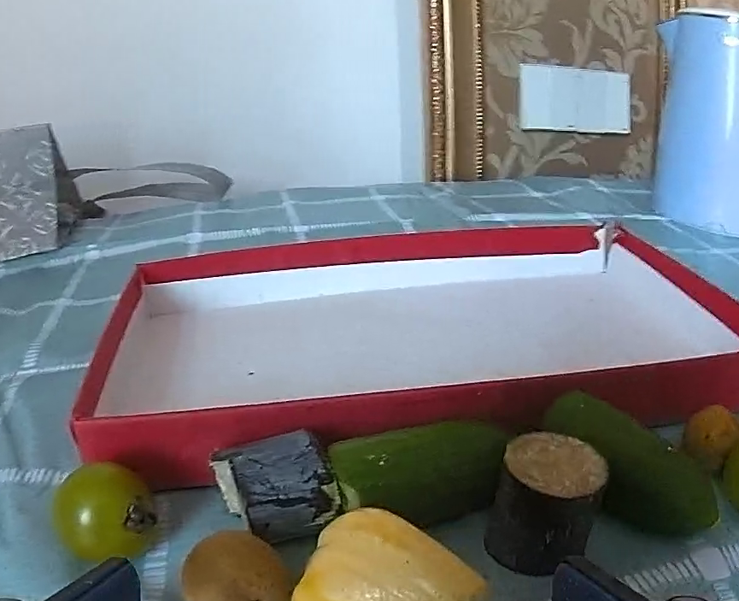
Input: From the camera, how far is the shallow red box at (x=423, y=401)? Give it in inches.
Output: 8.7 in
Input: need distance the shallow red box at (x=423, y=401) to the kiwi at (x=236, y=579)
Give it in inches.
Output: 3.7 in
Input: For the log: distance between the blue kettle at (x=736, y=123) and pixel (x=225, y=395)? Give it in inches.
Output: 21.8 in
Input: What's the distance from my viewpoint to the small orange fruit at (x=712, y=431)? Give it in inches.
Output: 8.8 in
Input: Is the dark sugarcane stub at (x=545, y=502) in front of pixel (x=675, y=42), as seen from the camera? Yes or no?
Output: yes
